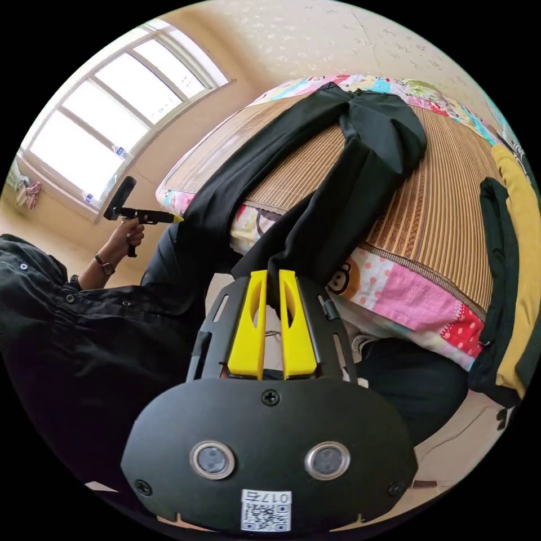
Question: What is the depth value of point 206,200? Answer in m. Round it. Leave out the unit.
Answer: 0.41

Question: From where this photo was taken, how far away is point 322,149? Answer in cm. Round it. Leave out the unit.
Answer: 31

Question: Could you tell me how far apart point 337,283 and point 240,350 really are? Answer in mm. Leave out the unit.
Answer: 214

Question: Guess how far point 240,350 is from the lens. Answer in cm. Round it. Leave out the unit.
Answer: 6

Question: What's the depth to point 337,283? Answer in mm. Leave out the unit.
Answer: 241

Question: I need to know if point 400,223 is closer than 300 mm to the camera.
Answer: Yes.

